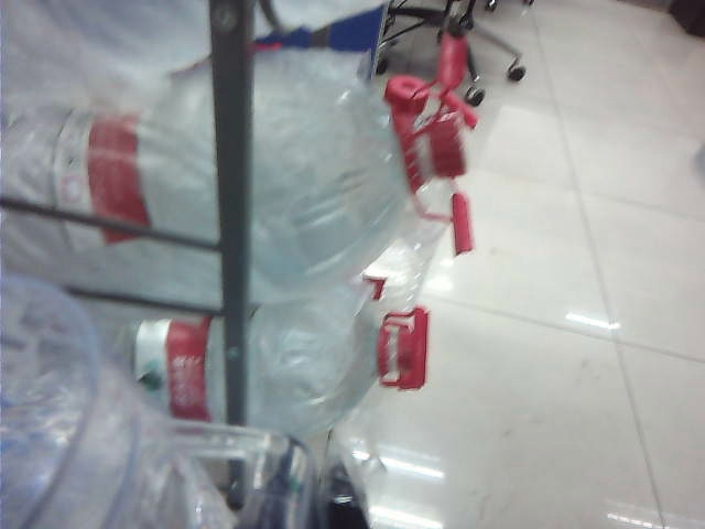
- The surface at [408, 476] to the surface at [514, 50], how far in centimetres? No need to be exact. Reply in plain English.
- My estimate is 175 cm.
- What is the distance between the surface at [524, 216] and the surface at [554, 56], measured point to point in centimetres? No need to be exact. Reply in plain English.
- Estimated: 122 cm.
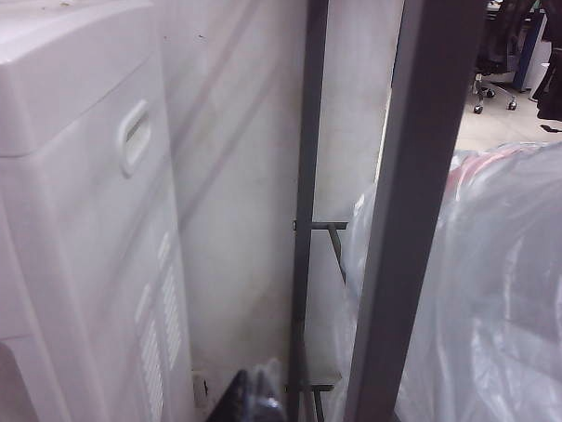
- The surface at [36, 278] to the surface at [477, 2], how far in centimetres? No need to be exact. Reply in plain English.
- My estimate is 22 cm.
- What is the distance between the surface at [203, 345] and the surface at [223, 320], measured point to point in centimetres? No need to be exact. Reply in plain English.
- Estimated: 6 cm.
